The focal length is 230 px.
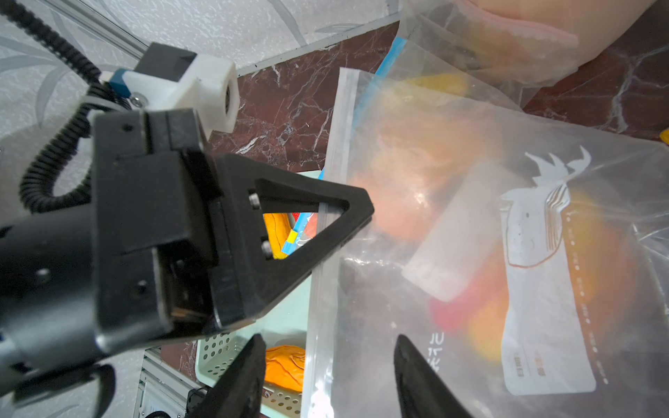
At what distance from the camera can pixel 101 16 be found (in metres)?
0.52

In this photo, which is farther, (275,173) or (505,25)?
(505,25)

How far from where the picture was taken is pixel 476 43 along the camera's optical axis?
10.57 inches

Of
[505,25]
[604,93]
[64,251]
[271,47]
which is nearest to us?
[64,251]

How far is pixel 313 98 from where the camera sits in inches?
19.18

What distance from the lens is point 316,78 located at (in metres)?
0.49

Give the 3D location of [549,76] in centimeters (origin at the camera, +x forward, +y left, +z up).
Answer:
(24.7, -23.5, 13.1)

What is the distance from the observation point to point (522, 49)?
0.756ft

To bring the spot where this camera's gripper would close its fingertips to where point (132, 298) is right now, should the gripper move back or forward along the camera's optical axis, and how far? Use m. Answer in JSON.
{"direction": "back", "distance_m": 0.040}

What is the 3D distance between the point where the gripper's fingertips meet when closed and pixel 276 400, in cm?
33.8

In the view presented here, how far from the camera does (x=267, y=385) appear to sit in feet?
1.26

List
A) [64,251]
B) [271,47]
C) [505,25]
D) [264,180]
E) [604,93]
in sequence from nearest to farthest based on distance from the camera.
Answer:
[64,251] < [264,180] < [505,25] < [604,93] < [271,47]

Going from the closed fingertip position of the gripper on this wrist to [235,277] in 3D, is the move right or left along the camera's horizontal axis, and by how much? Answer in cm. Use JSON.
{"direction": "left", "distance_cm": 3.4}

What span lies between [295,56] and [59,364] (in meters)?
0.59

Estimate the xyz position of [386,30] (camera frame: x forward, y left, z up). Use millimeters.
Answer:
(429, -109, 306)

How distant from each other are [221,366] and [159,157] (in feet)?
1.60

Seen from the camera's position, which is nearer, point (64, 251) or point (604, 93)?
point (64, 251)

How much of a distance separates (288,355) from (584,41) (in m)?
0.52

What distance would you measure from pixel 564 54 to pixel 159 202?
33.4 centimetres

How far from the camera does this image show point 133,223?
6.2cm

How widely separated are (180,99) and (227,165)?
0.161 ft

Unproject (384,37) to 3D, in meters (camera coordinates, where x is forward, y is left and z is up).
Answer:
(0.429, -0.106, 0.294)

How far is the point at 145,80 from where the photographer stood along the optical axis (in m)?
0.12

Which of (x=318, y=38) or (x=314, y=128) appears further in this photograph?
(x=318, y=38)

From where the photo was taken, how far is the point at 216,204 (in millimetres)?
95

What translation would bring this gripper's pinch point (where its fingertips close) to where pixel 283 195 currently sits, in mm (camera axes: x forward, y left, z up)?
(25, 23, 58)

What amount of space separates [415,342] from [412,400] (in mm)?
112
